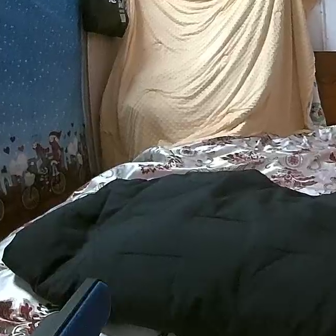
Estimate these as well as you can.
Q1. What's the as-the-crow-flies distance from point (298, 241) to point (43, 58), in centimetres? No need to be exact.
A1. 131 cm

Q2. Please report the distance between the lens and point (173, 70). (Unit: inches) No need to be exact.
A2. 66 in

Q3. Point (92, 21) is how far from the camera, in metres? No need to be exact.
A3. 1.52 m

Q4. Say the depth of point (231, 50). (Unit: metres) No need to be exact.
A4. 1.64 m

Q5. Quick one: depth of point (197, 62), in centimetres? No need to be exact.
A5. 167 cm

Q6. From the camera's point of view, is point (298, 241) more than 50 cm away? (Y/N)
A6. N

